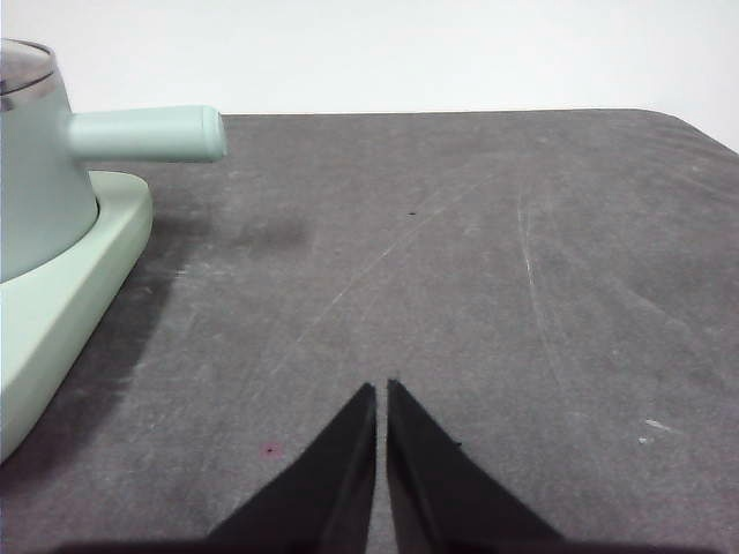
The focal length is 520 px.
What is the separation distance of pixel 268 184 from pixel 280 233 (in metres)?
0.10

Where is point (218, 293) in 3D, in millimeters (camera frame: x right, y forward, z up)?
(-108, 352, -12)

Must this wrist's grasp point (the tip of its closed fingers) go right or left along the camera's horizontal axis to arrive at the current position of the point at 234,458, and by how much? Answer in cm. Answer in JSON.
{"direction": "left", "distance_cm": 6.8}

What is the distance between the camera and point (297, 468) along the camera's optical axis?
0.08m

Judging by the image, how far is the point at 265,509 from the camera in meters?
0.07

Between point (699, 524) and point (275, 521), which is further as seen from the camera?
point (699, 524)

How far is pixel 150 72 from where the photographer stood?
651 millimetres

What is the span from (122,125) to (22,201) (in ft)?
0.21

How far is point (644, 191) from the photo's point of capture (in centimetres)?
49.8

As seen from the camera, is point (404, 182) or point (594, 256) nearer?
point (594, 256)

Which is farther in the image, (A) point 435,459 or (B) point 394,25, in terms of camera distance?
(B) point 394,25

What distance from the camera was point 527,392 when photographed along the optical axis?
0.28 meters

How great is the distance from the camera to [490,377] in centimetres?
28.9

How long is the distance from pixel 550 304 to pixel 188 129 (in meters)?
0.25

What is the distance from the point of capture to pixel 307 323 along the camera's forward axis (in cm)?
32.6

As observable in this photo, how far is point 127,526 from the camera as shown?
0.22 meters

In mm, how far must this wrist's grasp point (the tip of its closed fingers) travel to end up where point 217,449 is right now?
156

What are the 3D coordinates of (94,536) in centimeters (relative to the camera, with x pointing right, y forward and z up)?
(-11.6, 21.2, -10.6)

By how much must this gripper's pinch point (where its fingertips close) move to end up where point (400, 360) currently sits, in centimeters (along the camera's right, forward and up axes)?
(1.1, 17.7, -2.0)

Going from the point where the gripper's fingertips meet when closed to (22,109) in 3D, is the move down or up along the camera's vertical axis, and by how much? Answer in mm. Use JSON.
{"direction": "up", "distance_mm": 110}

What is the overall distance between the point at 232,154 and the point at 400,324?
0.34 m

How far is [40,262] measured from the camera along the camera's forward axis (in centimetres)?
27.8

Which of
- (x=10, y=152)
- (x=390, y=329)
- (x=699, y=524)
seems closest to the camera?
(x=699, y=524)

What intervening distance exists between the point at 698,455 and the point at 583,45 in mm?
566

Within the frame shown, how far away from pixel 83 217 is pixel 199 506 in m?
0.18

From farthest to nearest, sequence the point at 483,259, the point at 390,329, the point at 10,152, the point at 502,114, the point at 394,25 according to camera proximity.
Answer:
1. the point at 502,114
2. the point at 394,25
3. the point at 483,259
4. the point at 390,329
5. the point at 10,152

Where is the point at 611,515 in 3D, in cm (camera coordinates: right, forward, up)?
(9.9, 22.3, -10.3)
